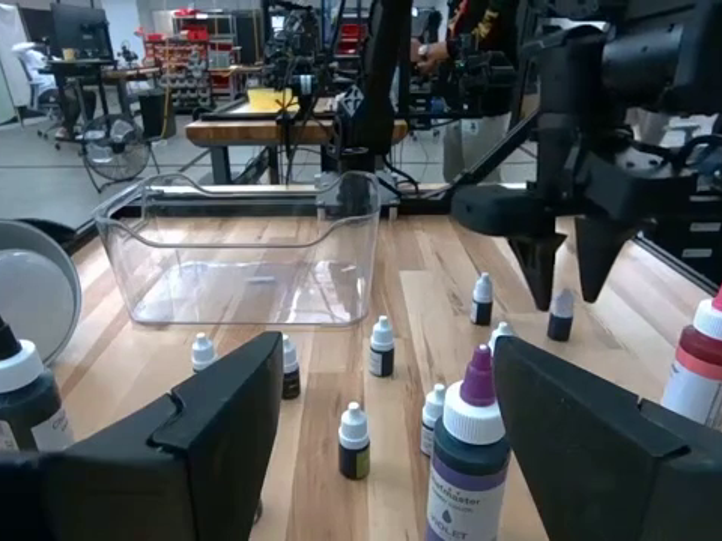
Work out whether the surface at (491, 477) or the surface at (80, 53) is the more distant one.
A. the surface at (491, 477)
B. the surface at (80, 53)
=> B.
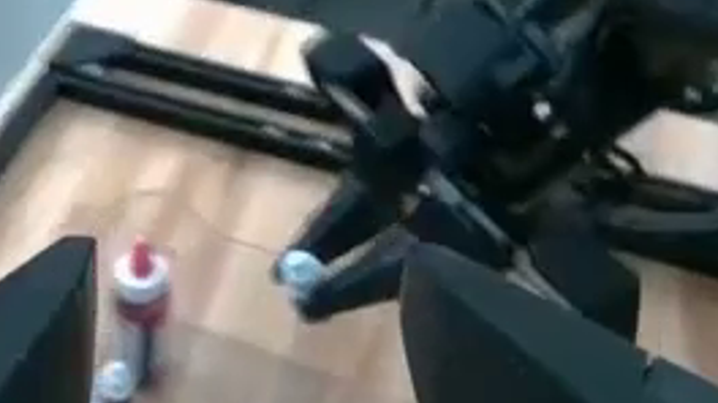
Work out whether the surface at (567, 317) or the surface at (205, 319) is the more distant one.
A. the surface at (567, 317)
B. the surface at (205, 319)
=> B.
